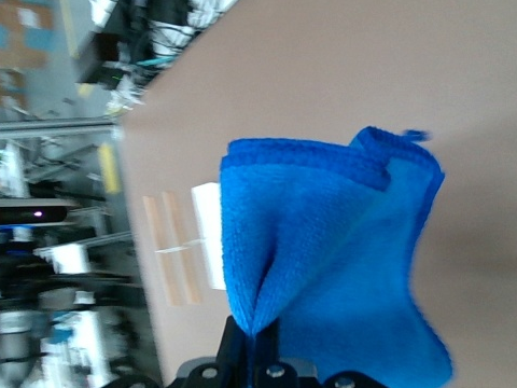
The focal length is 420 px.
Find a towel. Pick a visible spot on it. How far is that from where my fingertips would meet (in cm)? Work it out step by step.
Where the fingertips would meet: at (253, 338), depth ~ 16.4 cm
Towel: at (324, 220), depth ~ 15.0 cm
Forward = object depth - fingertip depth = 15.0 - 16.4 = -1.4 cm
Right of the fingertips ~ 2.7 cm
Down from the fingertips ~ -4.8 cm
Total distance = sqrt(forward**2 + right**2 + down**2) = sqrt((-1.4)**2 + 2.7**2 + (-4.8)**2) = 5.7 cm
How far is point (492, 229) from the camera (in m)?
0.452
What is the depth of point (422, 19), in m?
0.484
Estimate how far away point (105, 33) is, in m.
1.139
